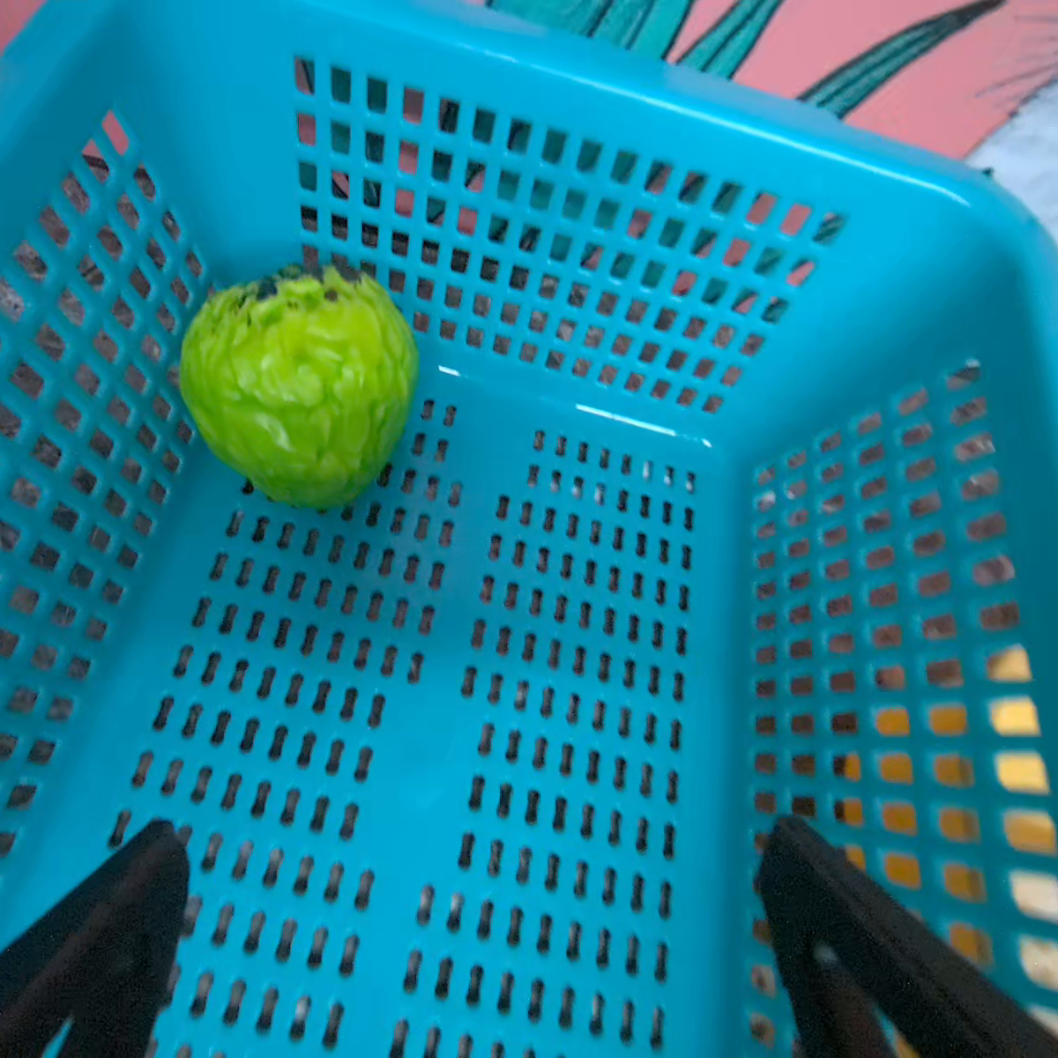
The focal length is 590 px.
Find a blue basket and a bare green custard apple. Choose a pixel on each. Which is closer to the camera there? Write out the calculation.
Blue basket: pixel (740, 523), depth ≈ 22.3 cm
Bare green custard apple: pixel (299, 368), depth ≈ 15.5 cm
Depths: 15.5 < 22.3
Answer: bare green custard apple
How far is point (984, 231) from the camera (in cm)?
15.9
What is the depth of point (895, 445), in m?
0.174
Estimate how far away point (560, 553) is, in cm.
21.5
